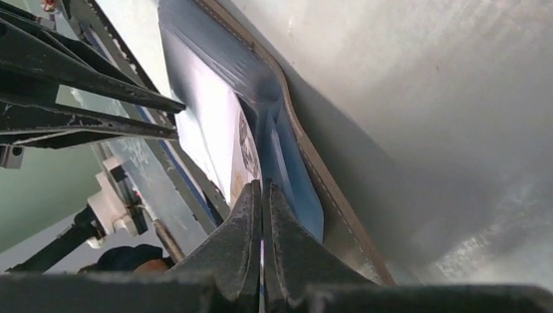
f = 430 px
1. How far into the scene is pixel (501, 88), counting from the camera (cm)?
8.6 cm or so.
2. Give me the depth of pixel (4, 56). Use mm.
Approximately 164 mm.
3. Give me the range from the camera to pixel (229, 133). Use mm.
That's 171 mm.
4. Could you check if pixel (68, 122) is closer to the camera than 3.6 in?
no
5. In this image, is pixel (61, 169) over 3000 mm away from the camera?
no
